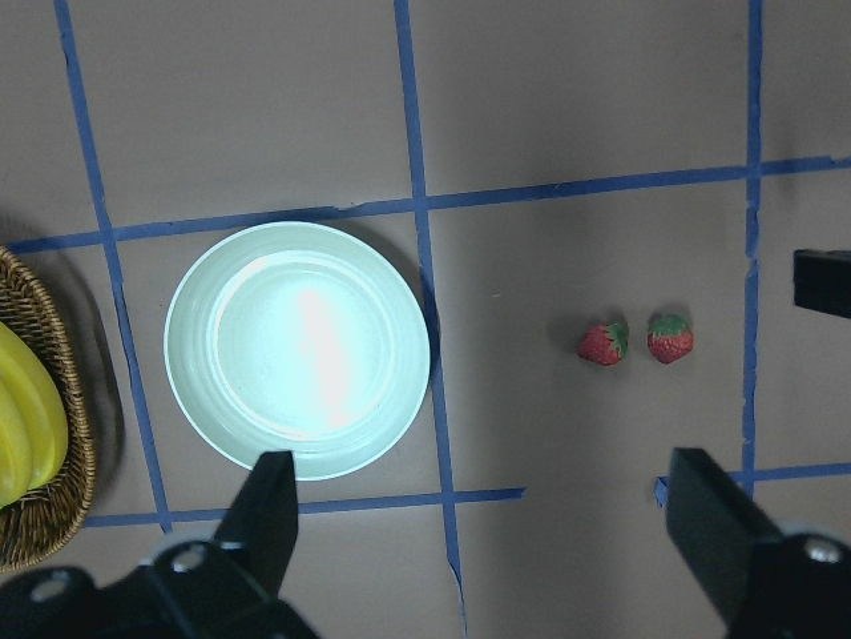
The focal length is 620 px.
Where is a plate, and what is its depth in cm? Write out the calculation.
Position in the image: (297, 338)
Edges: (167, 321), (427, 376)
Span in the image = √((427 − 167)² + (376 − 321)²) = 266 px
True span ≈ 19.4 cm
Depth = focal length × true span / span in the image = 620 × 19.4 / 266 = 45.2 cm
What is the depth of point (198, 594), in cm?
9.1
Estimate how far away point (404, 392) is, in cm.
46.7
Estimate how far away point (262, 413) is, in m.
0.48
